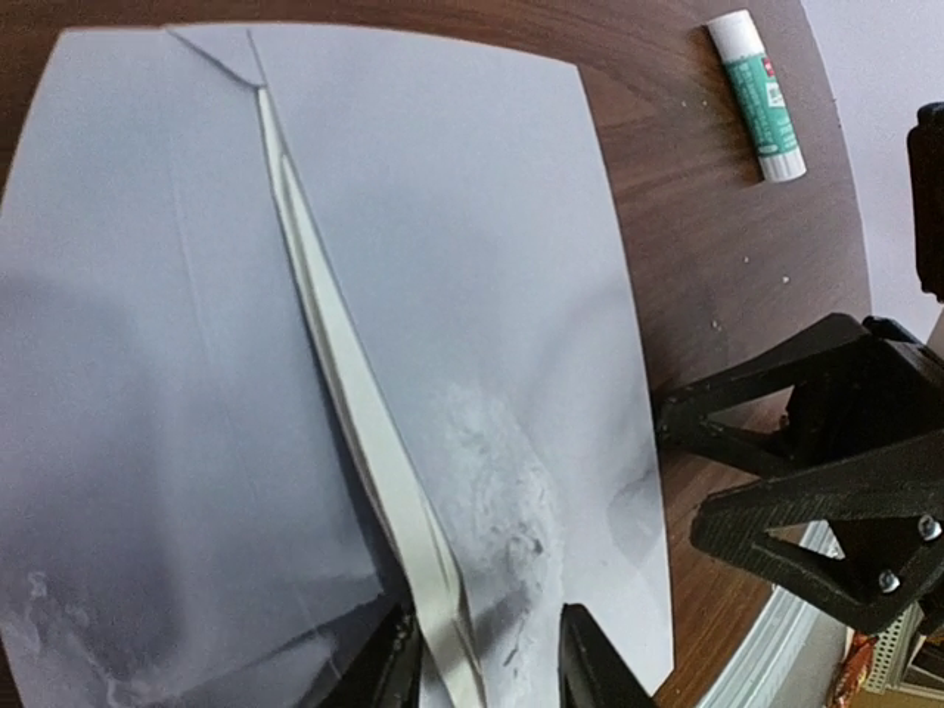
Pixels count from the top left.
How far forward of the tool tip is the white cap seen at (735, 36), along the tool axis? 16.9 cm from the fingertips.
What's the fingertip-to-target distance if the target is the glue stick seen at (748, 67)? 25.2 cm away.
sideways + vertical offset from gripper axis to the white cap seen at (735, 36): Move 11.7 cm right and 15.8 cm up.
